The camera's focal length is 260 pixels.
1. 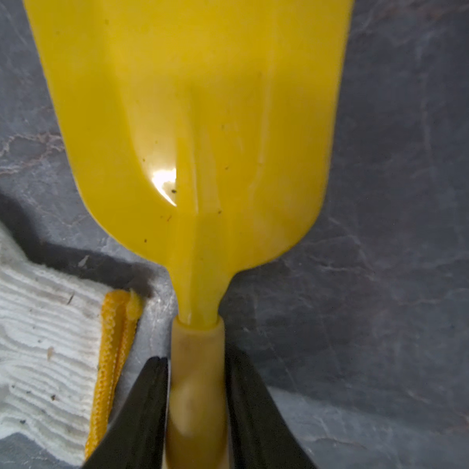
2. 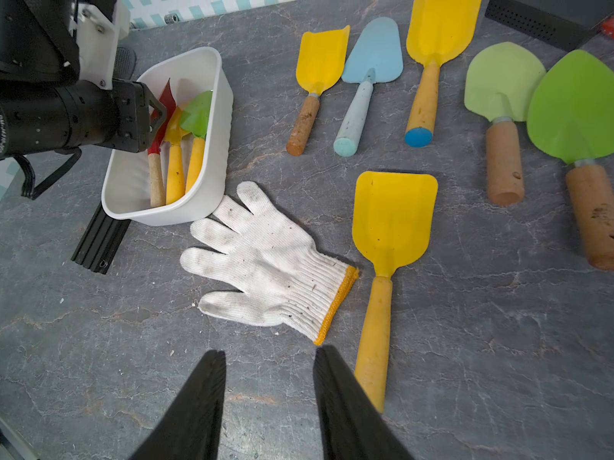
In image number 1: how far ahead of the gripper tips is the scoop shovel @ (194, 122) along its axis about 1.6 centimetres
